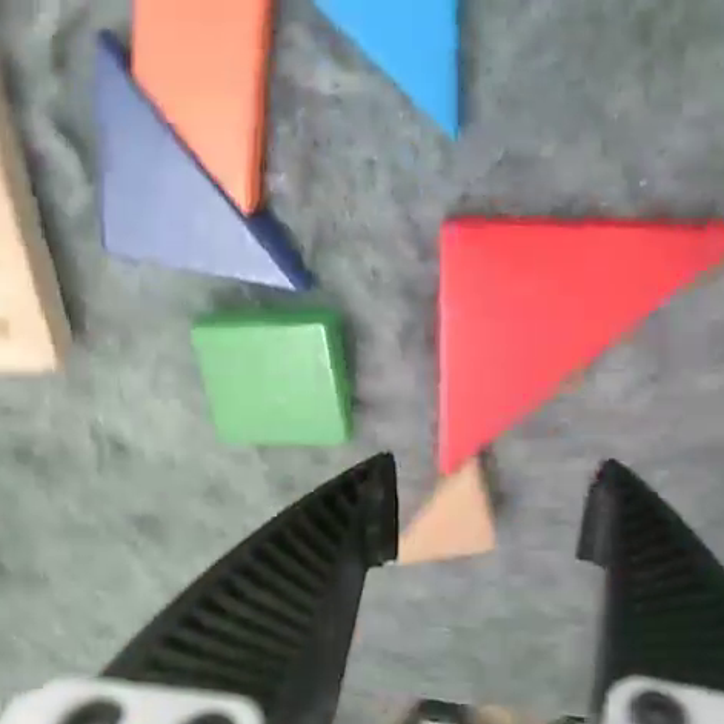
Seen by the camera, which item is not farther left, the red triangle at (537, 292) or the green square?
The red triangle

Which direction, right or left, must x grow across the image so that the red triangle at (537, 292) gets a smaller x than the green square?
Left

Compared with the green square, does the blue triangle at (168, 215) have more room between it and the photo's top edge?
No

